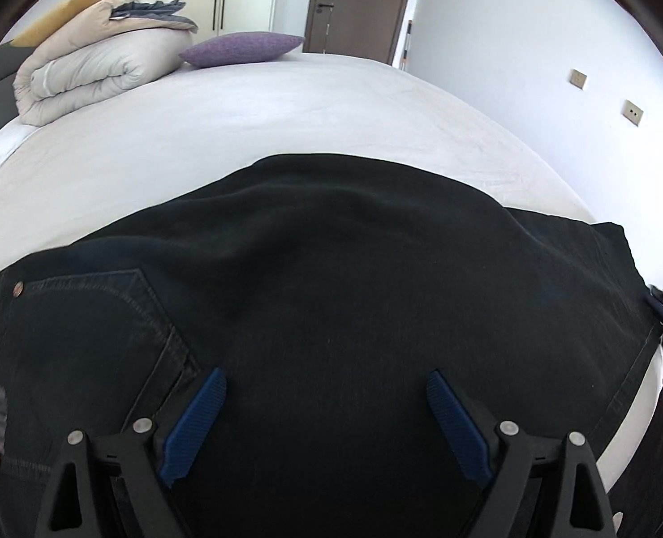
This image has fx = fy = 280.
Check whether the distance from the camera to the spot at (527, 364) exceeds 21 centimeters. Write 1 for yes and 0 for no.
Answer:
0
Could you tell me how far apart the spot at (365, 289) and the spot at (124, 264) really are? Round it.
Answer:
about 13 centimeters
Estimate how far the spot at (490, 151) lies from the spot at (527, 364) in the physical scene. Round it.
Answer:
about 37 centimeters
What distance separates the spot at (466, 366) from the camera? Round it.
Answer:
about 11 centimeters
